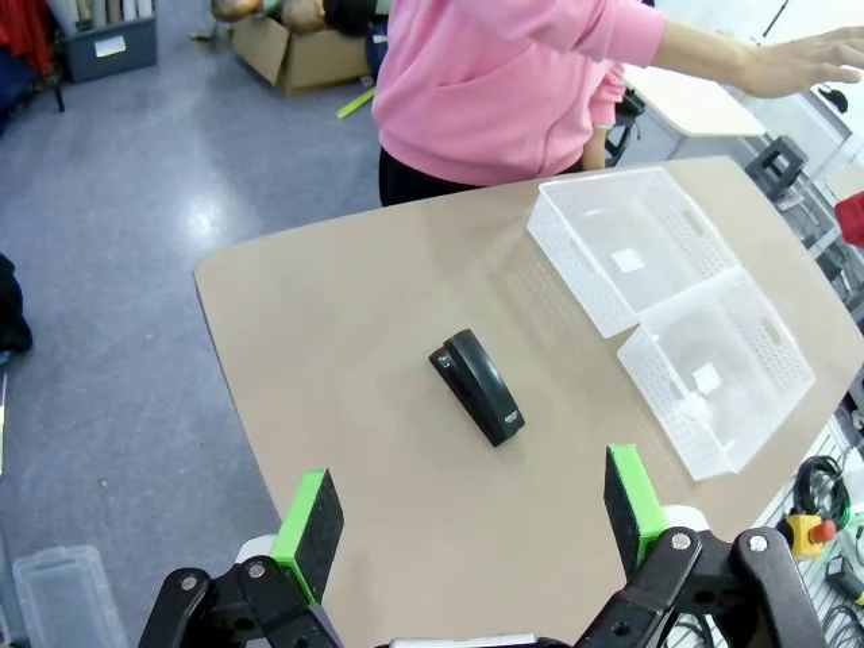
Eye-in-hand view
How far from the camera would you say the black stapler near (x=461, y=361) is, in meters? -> 0.470m.
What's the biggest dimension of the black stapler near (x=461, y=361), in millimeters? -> I'd say 111mm.
